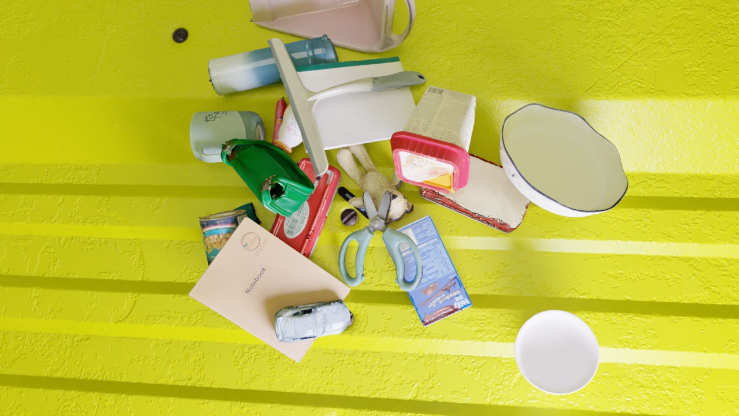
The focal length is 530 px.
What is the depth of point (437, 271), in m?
0.828
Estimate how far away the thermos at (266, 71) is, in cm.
91.9
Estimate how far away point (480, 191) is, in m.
0.797
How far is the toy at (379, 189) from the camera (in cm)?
86.4
